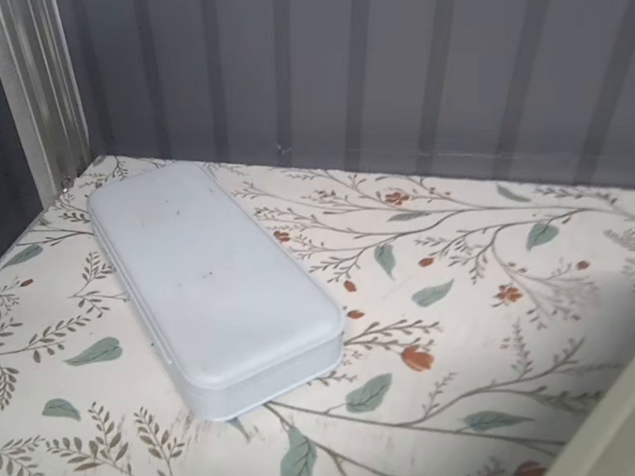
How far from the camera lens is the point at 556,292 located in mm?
342

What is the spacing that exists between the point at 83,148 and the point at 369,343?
1.125 feet

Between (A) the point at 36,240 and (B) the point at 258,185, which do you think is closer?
(A) the point at 36,240

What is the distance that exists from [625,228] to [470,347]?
0.488ft

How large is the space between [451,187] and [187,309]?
9.04 inches

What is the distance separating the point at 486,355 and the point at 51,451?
221 mm

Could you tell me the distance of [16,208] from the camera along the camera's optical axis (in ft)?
1.44

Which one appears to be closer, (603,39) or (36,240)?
(36,240)

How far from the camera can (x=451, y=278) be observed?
0.35 metres

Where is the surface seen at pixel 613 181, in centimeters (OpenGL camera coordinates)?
(19.6, 3.4, -43.3)

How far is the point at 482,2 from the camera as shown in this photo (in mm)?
410

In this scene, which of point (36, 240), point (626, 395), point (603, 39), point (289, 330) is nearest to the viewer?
point (626, 395)

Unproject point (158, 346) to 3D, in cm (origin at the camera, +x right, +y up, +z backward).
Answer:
(-8.2, -5.2, -27.0)

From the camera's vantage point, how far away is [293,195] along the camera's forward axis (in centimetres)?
42.5

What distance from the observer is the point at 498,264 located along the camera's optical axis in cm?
36.1

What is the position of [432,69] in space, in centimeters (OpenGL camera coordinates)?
(7.7, 11.2, -43.5)

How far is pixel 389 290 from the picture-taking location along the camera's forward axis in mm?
340

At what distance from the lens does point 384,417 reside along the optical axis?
268 millimetres

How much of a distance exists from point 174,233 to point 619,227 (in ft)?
0.91

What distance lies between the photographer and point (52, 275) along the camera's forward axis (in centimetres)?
34.5

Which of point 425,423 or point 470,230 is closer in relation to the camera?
point 425,423

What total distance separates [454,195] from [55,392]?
0.29 meters

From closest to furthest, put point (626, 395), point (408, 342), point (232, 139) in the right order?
point (626, 395)
point (408, 342)
point (232, 139)
